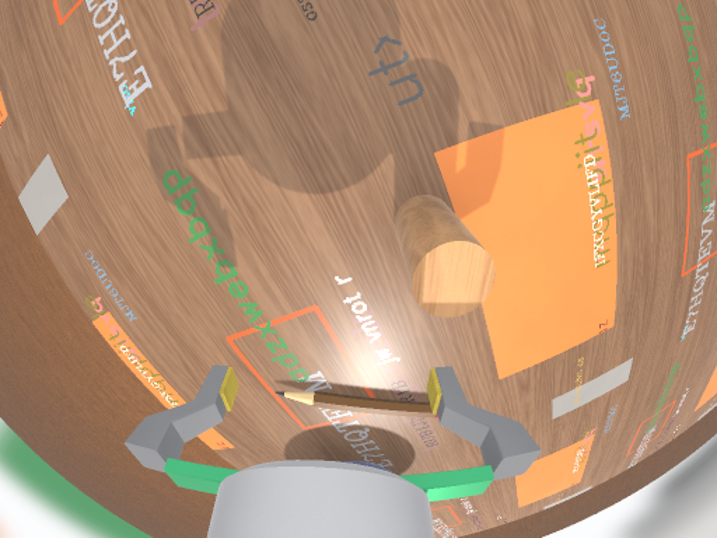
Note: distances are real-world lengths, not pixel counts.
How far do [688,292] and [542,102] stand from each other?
0.681 ft

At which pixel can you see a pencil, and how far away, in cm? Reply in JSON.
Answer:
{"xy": [362, 404], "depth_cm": 18.8}

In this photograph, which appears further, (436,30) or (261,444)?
(261,444)

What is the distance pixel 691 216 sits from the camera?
136mm

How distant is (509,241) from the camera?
0.148 meters

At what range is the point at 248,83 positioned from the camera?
0.378 feet

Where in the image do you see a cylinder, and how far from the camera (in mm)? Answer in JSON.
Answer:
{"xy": [443, 258], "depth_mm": 93}

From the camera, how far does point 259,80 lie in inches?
4.52

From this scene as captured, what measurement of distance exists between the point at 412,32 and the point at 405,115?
3.6 cm

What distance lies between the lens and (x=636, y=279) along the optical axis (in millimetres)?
158

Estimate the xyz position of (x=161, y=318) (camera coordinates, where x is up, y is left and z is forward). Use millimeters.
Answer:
(-30, 118, 170)

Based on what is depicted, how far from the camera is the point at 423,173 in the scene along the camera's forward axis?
0.134 m

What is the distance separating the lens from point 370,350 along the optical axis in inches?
7.01

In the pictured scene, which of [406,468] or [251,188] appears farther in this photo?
[406,468]

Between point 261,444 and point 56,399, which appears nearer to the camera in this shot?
point 261,444

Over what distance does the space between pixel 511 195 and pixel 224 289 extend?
149 mm

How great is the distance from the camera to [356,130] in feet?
0.412

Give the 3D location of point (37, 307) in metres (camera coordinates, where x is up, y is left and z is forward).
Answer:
(-0.179, 1.495, 0.986)

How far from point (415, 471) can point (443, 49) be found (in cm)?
30.0
